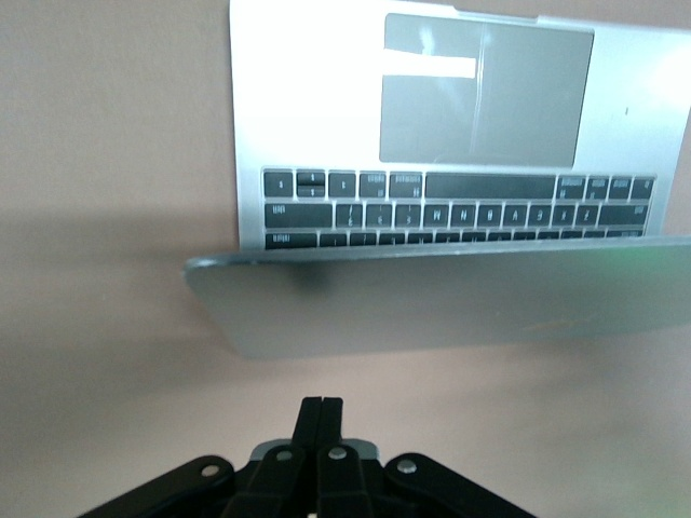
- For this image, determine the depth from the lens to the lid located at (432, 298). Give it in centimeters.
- Approximately 25.9cm
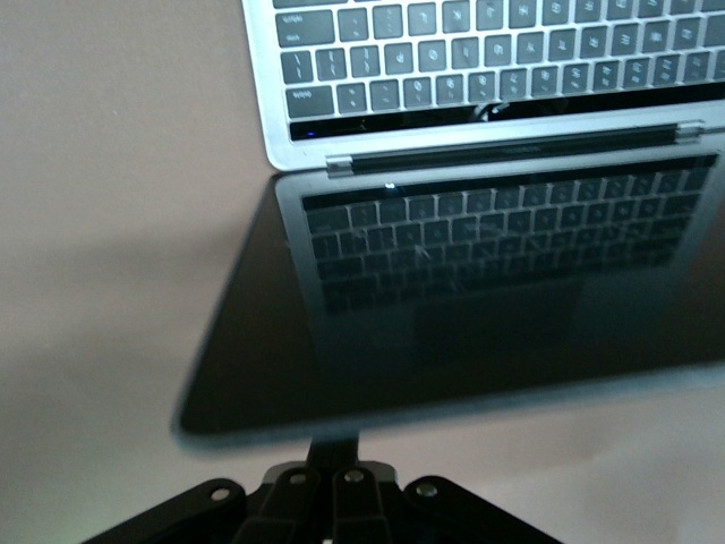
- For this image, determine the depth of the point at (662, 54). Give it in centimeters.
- Approximately 25.8cm
